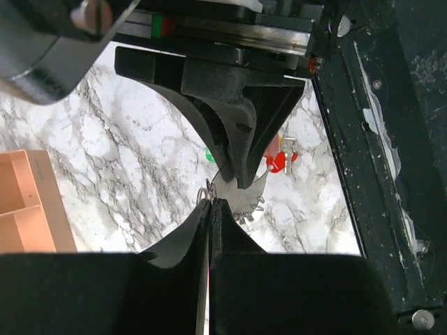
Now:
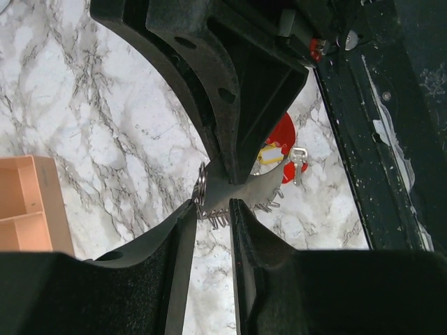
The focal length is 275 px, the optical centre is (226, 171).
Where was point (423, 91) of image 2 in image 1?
[414, 79]
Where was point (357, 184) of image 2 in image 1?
[345, 172]
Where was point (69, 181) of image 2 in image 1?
[64, 173]
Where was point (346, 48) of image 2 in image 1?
[338, 34]
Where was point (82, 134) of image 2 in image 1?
[73, 126]
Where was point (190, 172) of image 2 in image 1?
[182, 163]
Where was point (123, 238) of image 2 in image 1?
[120, 227]
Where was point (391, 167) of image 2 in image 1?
[379, 156]
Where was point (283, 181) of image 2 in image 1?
[274, 170]
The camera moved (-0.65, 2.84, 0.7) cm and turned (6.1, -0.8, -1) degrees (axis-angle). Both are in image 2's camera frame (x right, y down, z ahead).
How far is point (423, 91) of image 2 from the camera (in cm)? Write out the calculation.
Match in image 1: (414, 79)
Lens distortion: small
With the camera's turn undone = (414, 79) rotated by (-6.1, 0.8, 1) degrees = (415, 113)
Parallax in y = 113 - 91 = 22 px
Pixels from centre = 113 - 171 = -58 px
Depth = (focal length · move down - pixels from centre · move ahead) / parallax = (275 · 2.84 - (-58) · 0.7) / 22 = (781 - (-40.6)) / 22 = 821.6 / 22 = 37.3 cm
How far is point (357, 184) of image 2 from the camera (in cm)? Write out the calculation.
Match in image 1: (345, 172)
Lens distortion: small
With the camera's turn undone = (345, 172) rotated by (-6.1, 0.8, 1) degrees = (350, 204)
Parallax in y = 204 - 184 = 20 px
Pixels from centre = 204 - 171 = 33 px
Depth = (focal length · move down - pixels from centre · move ahead) / parallax = (275 · 2.84 - 33 · 0.7) / 20 = (781 - 23.1) / 20 = 757.9 / 20 = 37.9 cm
